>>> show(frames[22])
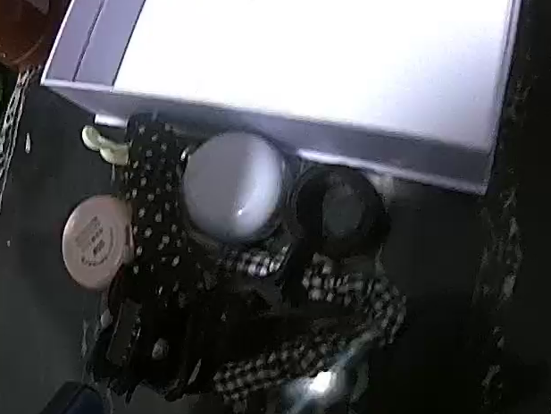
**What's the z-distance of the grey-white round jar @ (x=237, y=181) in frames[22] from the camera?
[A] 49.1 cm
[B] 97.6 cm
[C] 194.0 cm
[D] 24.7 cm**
D

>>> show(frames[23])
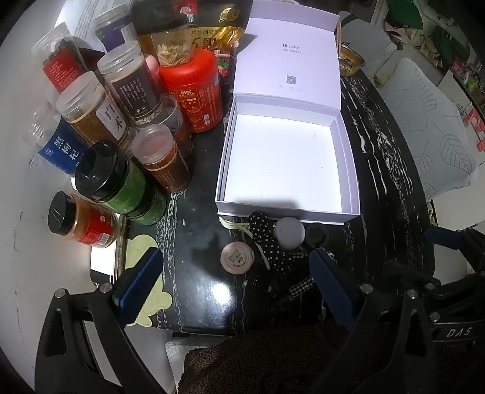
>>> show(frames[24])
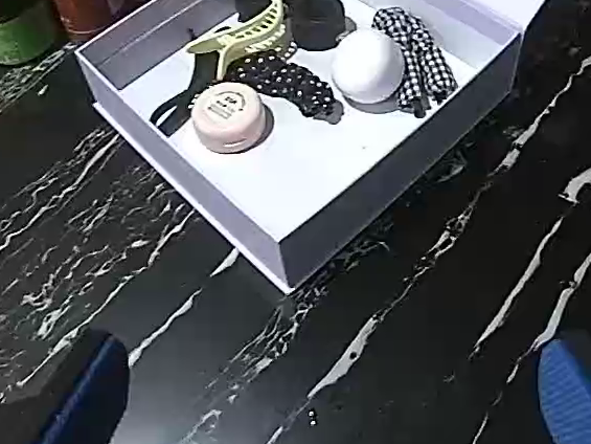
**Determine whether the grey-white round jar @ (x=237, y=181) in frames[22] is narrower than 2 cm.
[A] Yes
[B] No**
B

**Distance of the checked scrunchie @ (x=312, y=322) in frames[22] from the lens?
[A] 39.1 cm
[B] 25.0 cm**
B

